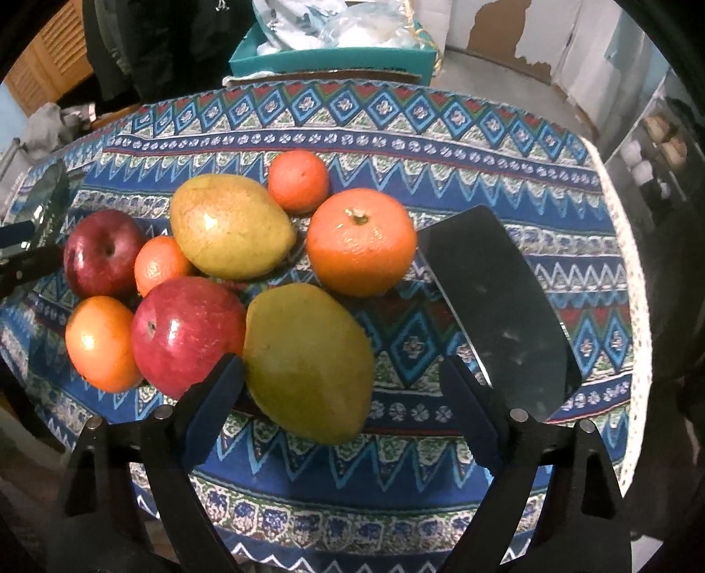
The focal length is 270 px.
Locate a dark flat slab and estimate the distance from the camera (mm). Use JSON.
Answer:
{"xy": [498, 309], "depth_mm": 156}

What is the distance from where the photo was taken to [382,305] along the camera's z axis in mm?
172

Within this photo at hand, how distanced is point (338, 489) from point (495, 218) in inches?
8.29

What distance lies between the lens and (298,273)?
0.600ft

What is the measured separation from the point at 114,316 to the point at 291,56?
43.6 cm

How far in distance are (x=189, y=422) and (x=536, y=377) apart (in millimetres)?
188

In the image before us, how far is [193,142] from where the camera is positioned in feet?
0.730

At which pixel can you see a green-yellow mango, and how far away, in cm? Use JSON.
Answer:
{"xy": [309, 362], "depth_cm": 10.6}

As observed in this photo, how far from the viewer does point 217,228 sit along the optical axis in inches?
4.98

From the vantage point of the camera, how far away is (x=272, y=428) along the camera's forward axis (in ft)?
0.456

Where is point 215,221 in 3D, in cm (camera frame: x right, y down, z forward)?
(-6.4, -3.2, 12.6)

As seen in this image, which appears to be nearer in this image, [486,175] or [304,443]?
[304,443]

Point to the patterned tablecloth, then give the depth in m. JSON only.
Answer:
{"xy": [397, 132], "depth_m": 0.211}

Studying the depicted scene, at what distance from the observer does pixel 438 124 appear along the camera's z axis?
20.7 centimetres

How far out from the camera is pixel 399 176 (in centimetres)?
20.3

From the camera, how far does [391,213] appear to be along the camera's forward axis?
0.135 meters

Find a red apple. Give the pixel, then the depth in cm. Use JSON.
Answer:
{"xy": [187, 335], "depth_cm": 10.9}

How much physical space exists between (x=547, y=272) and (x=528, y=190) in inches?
3.11

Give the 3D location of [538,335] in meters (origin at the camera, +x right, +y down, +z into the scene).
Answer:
(0.133, 0.034, 0.146)

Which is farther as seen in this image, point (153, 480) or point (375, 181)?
point (375, 181)

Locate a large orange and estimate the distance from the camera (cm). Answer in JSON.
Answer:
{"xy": [361, 243], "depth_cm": 13.4}

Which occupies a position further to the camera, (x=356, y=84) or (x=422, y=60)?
(x=422, y=60)
